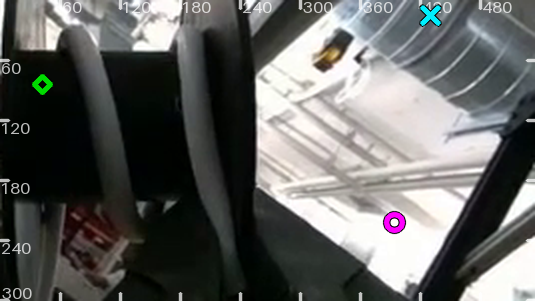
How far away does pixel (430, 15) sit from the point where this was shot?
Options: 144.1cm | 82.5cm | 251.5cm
251.5cm
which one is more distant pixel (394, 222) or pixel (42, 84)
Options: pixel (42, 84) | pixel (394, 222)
pixel (394, 222)
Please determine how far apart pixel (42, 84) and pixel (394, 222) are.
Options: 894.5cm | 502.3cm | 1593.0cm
502.3cm
